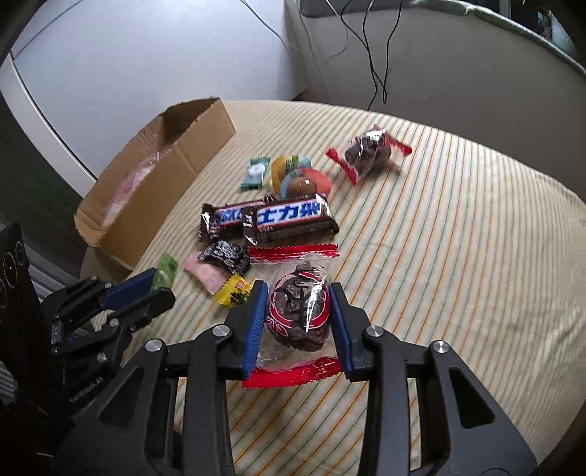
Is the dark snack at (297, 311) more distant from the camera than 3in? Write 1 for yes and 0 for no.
1
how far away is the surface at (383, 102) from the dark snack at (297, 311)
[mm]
The 3D distance between the dark snack at (297, 311) and the surface at (383, 102) comes to 615mm.
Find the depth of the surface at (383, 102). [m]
The camera is separated from the surface at (383, 102) by 0.512m.
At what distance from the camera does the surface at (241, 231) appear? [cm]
Measured from the camera, the surface at (241, 231) is 19.8cm away.
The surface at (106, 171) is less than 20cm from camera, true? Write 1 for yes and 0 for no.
0
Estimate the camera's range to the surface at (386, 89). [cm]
The surface at (386, 89) sits 47.0cm from the camera.
